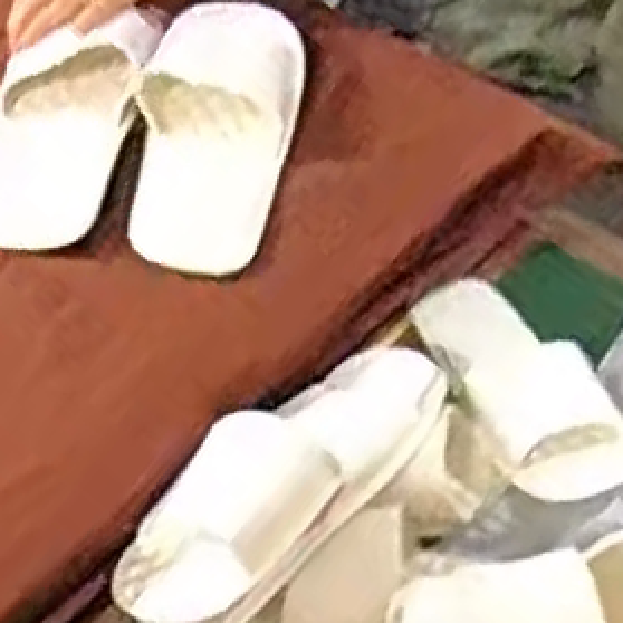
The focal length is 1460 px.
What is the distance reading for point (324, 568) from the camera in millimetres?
927

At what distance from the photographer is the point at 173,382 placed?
938 millimetres

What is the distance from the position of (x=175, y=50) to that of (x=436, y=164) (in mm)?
217

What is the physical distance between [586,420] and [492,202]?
0.218 meters

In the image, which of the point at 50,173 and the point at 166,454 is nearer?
the point at 166,454

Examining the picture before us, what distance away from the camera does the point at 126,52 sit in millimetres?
1098

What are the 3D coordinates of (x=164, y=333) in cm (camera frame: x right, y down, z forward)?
(-9.7, 1.5, 96.2)

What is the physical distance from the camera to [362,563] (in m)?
0.929

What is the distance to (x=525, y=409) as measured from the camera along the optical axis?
104.2 centimetres

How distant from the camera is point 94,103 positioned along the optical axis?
1.079 m

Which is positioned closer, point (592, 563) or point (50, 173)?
point (592, 563)

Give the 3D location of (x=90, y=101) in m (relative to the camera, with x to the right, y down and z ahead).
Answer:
(-0.163, -0.154, 1.080)

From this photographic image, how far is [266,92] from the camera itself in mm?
1108

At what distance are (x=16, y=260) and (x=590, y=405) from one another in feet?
1.349

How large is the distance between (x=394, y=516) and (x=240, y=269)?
202 mm

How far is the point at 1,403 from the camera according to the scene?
2.975 feet

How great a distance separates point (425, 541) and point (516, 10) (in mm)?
1581

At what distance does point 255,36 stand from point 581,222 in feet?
1.042

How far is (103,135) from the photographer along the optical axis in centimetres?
106.3

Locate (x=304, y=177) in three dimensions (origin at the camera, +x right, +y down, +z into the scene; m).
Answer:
(-0.005, -0.096, 1.062)
